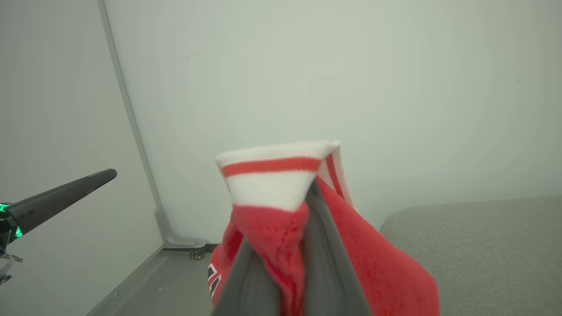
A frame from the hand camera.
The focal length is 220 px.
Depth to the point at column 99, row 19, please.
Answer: It's roughly 33.4 inches from the lens.
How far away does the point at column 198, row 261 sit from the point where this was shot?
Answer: Its depth is about 39.5 inches.
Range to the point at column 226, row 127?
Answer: Approximately 33.7 inches.
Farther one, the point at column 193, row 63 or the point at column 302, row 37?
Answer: That's the point at column 193, row 63.
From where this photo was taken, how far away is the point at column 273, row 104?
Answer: About 30.9 inches from the camera.
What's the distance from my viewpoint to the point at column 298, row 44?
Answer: Maybe 27.8 inches.
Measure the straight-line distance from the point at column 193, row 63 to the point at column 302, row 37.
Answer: That's roughly 16.4 inches.
